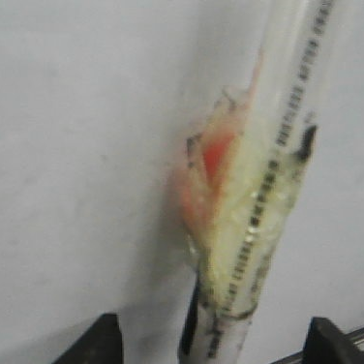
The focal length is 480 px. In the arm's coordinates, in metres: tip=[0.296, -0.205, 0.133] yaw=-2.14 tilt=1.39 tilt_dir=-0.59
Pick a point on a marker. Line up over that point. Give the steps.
Marker: at (243, 242)
Where the gripper would land: (213, 348)
Gap right in the image ~ 0.001 m
Gap up in the image ~ -0.002 m
Image right, in the arm's axes = (cos(yaw), sin(yaw)) = (cos(-2.14), sin(-2.14)) = (-0.539, -0.842)
Image up, in the arm's axes = (-sin(yaw), cos(yaw)) = (0.842, -0.539)
Move = gap right * image right + gap up * image up = 0.001 * (-0.539, -0.842) + (-0.002) * (0.842, -0.539) = (-0.002, 0.000) m
Goal = tip + move = (0.296, -0.205) + (-0.002, 0.000) = (0.294, -0.205) m
Distance to move = sqrt((-0.002)**2 + 0.000**2) = 0.002 m
Lined up before moving (within 0.02 m)? 0.002 < 0.02, so yes
